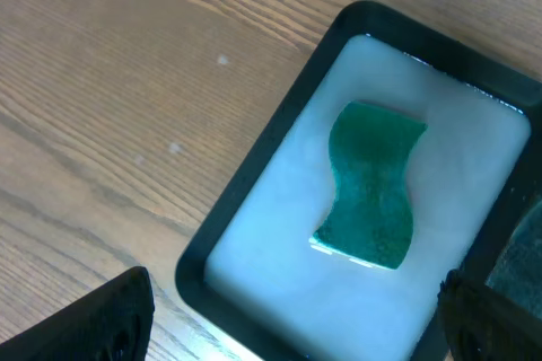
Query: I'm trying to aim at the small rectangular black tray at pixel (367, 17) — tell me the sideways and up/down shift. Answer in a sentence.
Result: 6 centimeters to the right and 4 centimeters up should do it.
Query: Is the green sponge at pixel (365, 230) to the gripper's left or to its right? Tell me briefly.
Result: Easy: right.
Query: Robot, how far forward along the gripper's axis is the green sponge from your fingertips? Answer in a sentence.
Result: The green sponge is 14 centimeters ahead.
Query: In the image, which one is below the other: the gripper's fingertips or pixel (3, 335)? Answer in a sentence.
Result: In the image, pixel (3, 335) is below the gripper's fingertips.
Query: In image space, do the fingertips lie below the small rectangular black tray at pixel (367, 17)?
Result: Yes.
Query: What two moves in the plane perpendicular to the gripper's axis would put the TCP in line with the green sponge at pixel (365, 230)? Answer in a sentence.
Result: The alignment correction needed for the green sponge at pixel (365, 230) in gripper coordinates is 5 centimeters to the right and 9 centimeters down.
